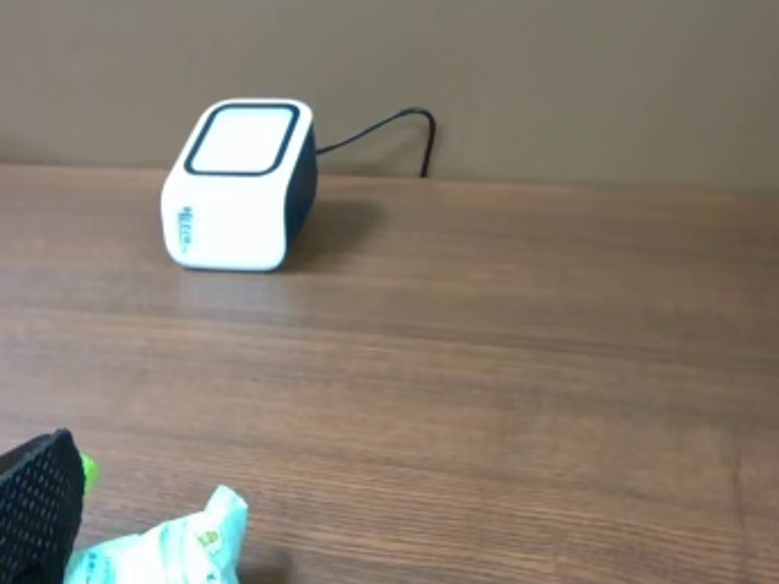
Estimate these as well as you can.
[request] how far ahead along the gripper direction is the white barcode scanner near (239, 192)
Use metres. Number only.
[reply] 0.378
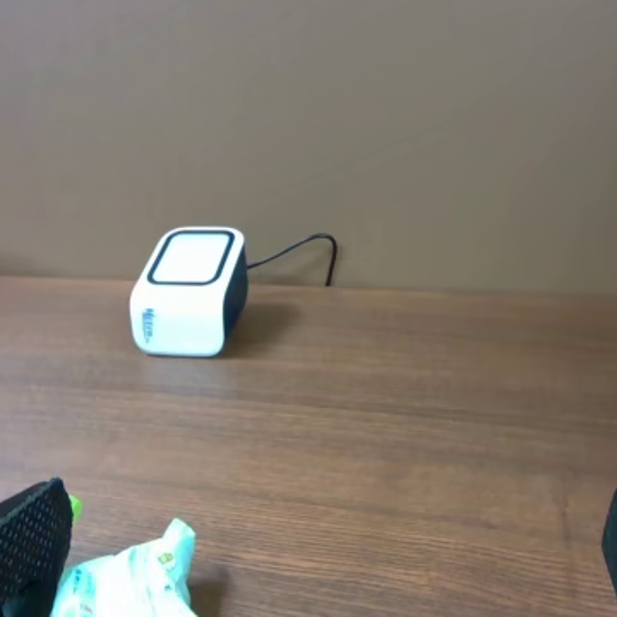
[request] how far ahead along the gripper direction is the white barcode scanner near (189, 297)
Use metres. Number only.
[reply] 0.379
